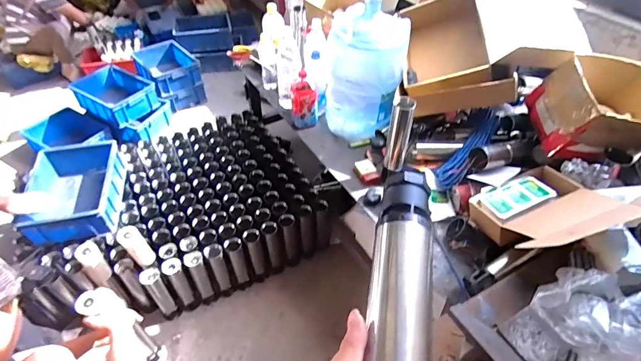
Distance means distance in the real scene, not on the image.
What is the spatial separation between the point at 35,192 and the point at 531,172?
1865 mm

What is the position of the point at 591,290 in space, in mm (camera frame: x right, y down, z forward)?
(574, 232, 802)

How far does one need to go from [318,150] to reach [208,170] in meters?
0.675

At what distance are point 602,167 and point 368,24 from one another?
0.813m

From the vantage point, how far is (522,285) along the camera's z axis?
870 mm

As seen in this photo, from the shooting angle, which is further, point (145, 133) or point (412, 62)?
point (145, 133)

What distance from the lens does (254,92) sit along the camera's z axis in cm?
217.2

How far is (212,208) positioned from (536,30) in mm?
1418

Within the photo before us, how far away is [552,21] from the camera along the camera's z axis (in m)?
1.360

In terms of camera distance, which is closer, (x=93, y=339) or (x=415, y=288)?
(x=415, y=288)

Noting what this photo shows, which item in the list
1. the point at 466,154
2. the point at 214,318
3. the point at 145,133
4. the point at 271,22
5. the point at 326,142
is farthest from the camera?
the point at 145,133

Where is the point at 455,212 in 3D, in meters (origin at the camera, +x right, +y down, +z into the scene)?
(0.419, 0.098, 1.184)

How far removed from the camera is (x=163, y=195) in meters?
1.754

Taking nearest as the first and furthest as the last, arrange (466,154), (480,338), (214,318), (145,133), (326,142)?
(480,338) → (466,154) → (326,142) → (214,318) → (145,133)

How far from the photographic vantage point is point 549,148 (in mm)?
1152

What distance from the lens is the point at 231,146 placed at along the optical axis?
1.971m

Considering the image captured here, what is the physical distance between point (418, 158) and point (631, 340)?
737mm

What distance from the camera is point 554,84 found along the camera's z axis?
3.708ft

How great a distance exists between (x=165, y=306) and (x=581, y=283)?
4.695 ft

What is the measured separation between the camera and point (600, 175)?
99.6 centimetres

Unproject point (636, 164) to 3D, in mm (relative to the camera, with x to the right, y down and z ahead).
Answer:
(913, -46, 1085)

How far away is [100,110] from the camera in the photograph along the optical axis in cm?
241.7

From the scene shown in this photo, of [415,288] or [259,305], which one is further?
[259,305]
